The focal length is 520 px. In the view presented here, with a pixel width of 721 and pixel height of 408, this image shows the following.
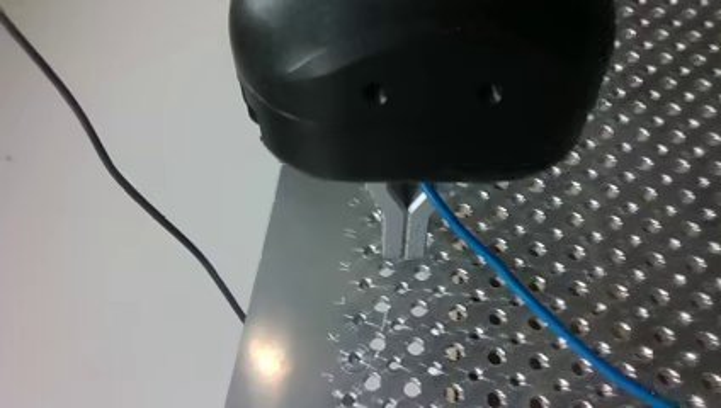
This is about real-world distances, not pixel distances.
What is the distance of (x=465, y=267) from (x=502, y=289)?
2.3cm

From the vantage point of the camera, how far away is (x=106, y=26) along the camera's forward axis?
389 mm

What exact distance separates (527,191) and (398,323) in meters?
0.107

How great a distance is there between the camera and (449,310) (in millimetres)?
273

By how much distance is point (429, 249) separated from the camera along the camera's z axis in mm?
288

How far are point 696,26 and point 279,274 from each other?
31.3 centimetres

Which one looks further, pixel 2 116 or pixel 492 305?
pixel 2 116

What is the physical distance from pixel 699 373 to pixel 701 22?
0.232 m

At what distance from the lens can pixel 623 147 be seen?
306mm

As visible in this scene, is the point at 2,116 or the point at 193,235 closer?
the point at 193,235

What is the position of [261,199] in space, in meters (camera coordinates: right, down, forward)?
(-0.064, -0.012, 0.314)

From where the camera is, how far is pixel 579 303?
268 mm

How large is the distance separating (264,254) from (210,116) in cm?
11.0

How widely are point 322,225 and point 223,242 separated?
0.195 ft

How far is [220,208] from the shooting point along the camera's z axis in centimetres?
31.4

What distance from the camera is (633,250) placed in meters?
0.277

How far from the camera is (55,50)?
1.256ft

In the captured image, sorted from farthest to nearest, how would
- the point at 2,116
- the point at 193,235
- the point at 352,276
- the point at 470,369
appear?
the point at 2,116 → the point at 193,235 → the point at 352,276 → the point at 470,369

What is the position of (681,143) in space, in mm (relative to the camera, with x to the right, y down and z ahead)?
(184, -45, 303)

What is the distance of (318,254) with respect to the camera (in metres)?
0.293

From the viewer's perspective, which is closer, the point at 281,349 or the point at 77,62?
the point at 281,349

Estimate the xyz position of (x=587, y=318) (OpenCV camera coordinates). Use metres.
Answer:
(0.113, 0.050, 0.264)

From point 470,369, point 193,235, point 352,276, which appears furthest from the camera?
point 193,235
